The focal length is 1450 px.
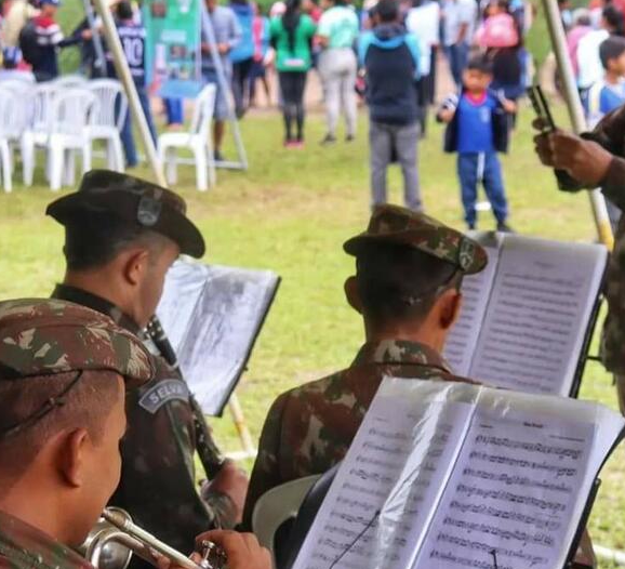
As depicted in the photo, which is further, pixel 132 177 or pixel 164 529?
pixel 132 177

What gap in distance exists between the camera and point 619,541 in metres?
5.60

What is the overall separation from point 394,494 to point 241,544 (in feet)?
2.22

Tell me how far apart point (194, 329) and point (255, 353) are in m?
3.73

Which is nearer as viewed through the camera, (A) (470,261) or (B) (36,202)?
(A) (470,261)

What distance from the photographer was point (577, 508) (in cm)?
255

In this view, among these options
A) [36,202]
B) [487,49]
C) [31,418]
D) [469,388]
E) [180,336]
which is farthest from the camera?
[487,49]

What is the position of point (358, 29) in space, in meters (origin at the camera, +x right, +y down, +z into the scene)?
(0.63, -3.48, 19.83)

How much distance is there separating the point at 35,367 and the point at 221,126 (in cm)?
1459

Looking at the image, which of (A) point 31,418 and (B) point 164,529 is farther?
(B) point 164,529

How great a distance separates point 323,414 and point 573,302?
113 centimetres

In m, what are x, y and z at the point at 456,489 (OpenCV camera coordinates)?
(0.27, 0.38, 2.69)

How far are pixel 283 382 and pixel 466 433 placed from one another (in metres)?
5.10

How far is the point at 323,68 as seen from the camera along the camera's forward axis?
1805cm

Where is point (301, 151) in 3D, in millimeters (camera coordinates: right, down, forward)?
(-136, -1588, 17412)

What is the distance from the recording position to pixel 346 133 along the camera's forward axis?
18.6 m

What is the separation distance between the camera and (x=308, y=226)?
41.3 feet

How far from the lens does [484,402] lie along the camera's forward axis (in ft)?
9.06

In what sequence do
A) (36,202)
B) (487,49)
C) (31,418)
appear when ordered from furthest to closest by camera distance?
(487,49) > (36,202) > (31,418)

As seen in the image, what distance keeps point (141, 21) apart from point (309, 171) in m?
2.62

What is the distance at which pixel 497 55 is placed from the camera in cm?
1704

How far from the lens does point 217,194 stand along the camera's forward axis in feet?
46.8

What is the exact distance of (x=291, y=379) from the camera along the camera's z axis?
788cm
